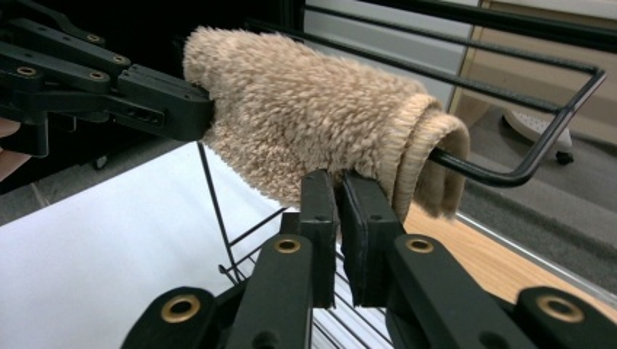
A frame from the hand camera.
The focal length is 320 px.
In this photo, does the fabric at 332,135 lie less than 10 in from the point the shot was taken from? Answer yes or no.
Yes.
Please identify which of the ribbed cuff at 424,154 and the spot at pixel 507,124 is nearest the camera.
The ribbed cuff at 424,154.
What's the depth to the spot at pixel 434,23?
46.8 in.
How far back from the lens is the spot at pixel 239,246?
15.3 in.
